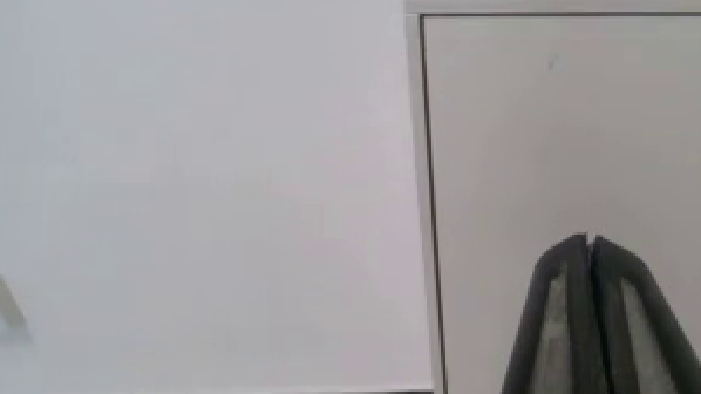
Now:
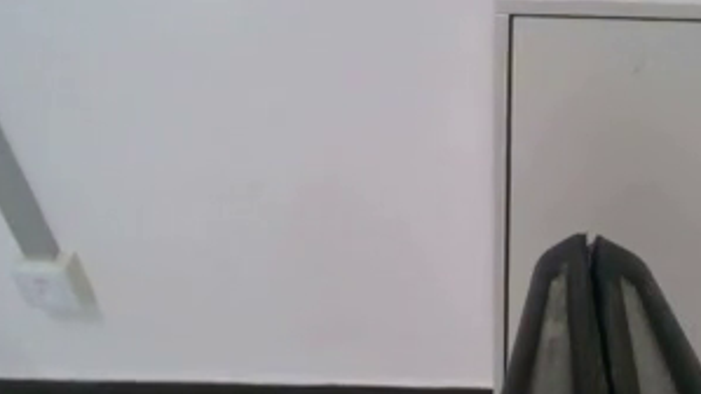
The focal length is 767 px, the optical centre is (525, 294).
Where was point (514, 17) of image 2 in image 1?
[425, 17]
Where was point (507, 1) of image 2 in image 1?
[417, 0]
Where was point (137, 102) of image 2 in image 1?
[53, 115]
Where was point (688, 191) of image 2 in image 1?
[611, 183]
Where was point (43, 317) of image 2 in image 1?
out of view
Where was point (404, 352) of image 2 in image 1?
[348, 359]
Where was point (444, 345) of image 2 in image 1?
[388, 349]
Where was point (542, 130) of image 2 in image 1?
[462, 128]
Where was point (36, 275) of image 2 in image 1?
out of view
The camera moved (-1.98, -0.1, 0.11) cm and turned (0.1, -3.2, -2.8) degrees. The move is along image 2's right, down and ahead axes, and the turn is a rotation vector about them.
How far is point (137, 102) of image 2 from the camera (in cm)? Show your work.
In image 1: (53, 115)
Lens distortion: small
Corrected for the turn = (53, 115) rotated by (-0.1, 3.2, 2.8) degrees = (119, 101)
Disparity in x = 119 - 137 = -18 px
Pixels from centre = 119 - 525 = -406 px
Depth = (focal length * move right - pixels from centre * move ahead) / disparity = (767 * (-1.98) - (-406) * 0.11) / (-18) = (-1518.66 - (-44.66)) / (-18) = -1474 / (-18) = 81.9 cm
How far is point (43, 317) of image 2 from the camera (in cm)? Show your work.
In image 1: out of view, so can't triangulate
Estimated depth ~ 102.9 cm
